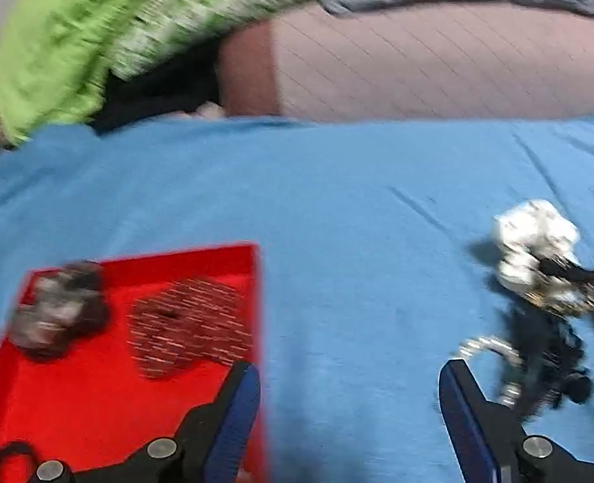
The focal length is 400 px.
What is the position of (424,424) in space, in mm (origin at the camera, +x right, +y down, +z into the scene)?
(77, 114, 223)

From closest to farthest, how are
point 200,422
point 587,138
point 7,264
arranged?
point 200,422, point 7,264, point 587,138

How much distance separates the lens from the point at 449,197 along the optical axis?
396mm

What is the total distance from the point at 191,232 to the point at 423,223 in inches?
9.06

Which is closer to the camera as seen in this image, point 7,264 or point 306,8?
point 7,264

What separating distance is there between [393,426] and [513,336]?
112 mm

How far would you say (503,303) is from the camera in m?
0.286

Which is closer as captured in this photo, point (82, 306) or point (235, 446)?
point (235, 446)

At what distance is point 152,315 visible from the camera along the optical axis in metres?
0.275

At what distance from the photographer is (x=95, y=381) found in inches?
10.69

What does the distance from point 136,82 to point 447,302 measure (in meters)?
0.600

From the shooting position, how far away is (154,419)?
0.245 meters

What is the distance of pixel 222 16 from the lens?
21.11 inches

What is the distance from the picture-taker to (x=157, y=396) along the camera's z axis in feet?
0.848

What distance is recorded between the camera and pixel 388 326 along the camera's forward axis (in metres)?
0.286

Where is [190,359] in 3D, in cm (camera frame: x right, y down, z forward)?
(-7.7, 8.2, 27.0)

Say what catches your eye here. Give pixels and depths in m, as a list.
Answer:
- red tray (91, 416): 0.248 m

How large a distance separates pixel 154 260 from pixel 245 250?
8.0 centimetres
